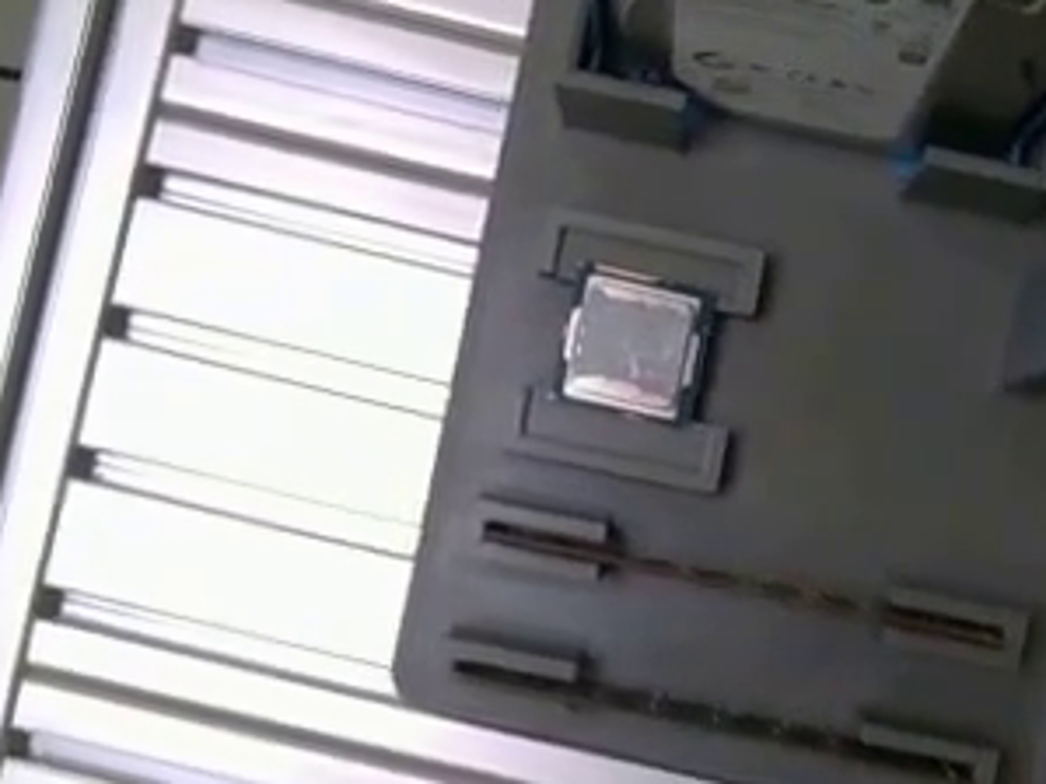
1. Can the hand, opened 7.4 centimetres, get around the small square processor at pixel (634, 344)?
Yes.
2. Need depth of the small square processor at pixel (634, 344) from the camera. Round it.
36 centimetres.
